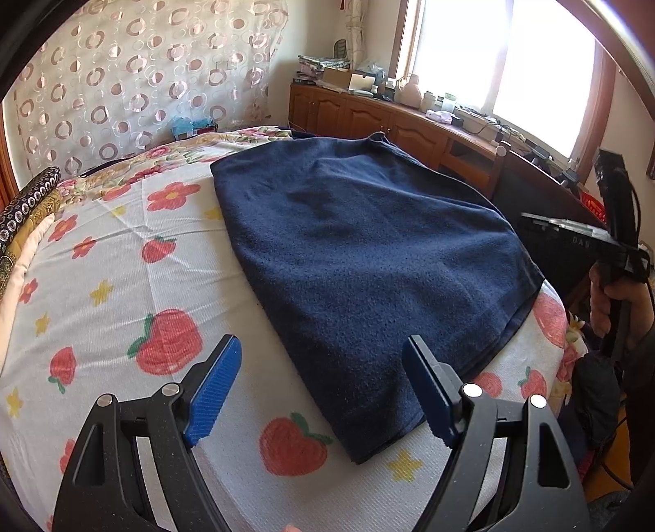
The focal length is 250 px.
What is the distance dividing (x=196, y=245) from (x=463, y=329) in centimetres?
20.2

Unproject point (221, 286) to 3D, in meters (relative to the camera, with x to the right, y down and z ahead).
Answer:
(-0.067, 0.007, 0.163)

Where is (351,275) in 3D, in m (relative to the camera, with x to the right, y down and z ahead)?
(0.019, 0.000, 0.151)

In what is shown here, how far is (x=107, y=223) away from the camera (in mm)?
197

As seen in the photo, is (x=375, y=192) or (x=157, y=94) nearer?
(x=375, y=192)

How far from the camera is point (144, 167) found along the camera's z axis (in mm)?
818

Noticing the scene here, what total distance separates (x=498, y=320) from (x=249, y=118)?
209.6 cm

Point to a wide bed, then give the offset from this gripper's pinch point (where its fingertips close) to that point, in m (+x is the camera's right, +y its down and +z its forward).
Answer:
(102, 262), offset (-0.192, -0.047, 0.032)

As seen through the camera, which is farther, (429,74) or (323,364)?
(429,74)

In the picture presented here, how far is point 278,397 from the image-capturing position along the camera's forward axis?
0.119 meters

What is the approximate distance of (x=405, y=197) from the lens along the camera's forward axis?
21.7 centimetres

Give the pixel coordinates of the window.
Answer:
[511, 52]

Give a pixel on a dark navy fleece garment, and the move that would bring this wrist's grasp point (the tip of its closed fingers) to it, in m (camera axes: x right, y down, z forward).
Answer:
(368, 262), offset (0.032, -0.044, 0.031)

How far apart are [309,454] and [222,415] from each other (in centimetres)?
4.8

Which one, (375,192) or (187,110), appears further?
(187,110)

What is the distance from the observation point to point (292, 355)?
0.422 ft

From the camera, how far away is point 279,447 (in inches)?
3.95

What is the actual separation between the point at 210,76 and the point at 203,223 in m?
1.862

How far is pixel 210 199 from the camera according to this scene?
23.3cm

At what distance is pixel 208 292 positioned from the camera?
0.158m
